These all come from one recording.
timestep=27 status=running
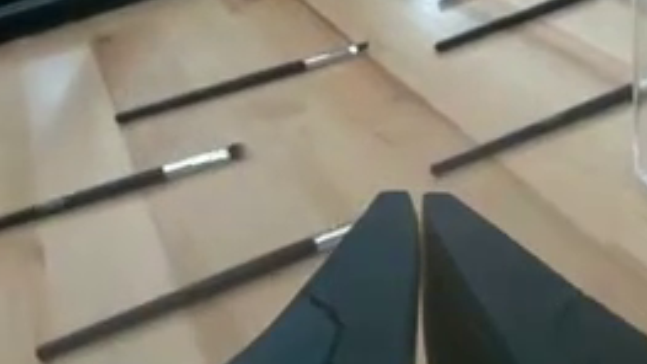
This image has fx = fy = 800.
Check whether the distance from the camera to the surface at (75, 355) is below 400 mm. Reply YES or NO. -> YES
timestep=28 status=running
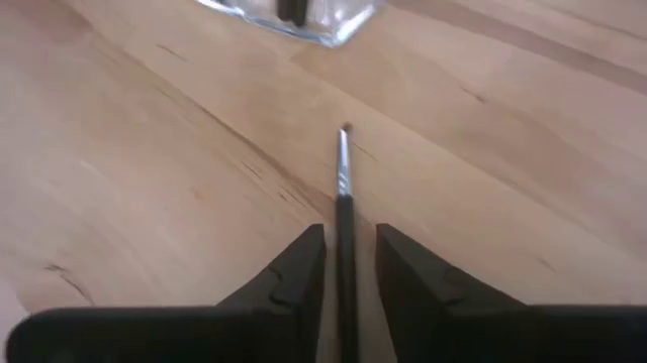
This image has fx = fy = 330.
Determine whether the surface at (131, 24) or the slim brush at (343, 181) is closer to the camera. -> The slim brush at (343, 181)
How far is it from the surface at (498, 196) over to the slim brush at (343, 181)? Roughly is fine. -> 53 mm
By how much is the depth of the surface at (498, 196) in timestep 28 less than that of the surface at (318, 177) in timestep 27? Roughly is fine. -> 235 mm
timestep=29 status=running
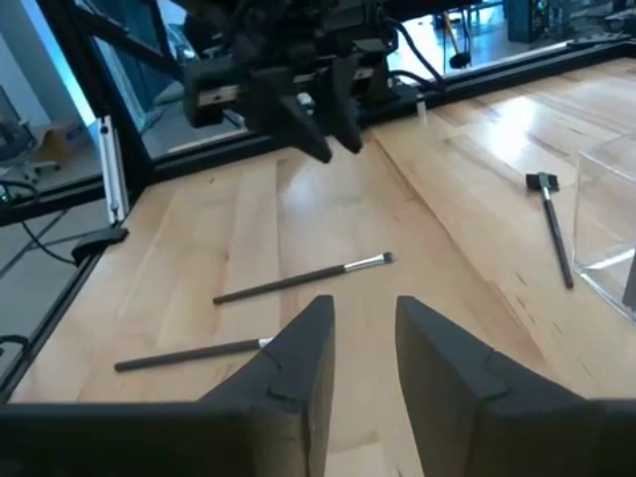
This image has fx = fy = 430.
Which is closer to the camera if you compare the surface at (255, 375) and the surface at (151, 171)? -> The surface at (255, 375)
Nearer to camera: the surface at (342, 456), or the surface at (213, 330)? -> The surface at (342, 456)
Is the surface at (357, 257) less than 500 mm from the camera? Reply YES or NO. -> YES
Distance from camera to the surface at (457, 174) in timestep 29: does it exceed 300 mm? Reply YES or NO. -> YES
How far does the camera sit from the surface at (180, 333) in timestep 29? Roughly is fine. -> 313 mm
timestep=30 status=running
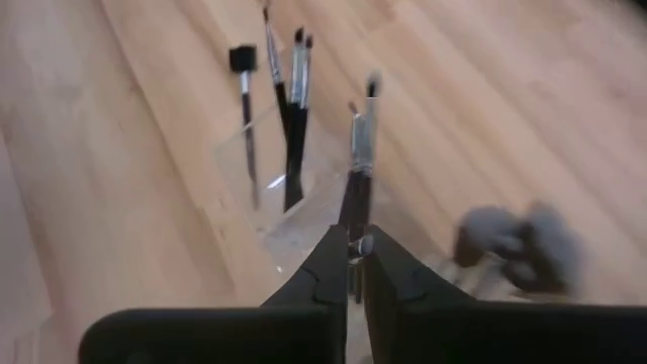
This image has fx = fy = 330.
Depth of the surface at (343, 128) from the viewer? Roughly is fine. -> 269 mm
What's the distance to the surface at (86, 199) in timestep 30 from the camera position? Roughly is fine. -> 281 mm
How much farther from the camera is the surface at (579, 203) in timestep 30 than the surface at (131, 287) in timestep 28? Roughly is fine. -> 134 mm
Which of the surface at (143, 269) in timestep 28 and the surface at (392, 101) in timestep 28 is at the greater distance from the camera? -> The surface at (392, 101) in timestep 28
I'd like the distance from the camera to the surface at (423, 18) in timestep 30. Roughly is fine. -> 287 mm
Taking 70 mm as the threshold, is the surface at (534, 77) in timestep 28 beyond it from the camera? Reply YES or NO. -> YES
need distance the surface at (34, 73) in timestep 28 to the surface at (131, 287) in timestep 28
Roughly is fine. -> 115 mm
